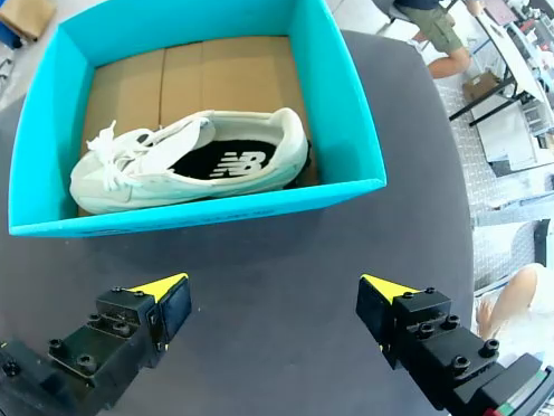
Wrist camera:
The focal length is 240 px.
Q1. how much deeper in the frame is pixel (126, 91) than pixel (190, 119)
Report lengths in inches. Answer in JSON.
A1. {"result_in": 3.7}

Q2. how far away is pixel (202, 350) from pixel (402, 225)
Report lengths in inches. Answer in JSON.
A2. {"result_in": 13.3}

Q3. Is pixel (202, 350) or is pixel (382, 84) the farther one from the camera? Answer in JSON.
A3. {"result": "pixel (382, 84)"}

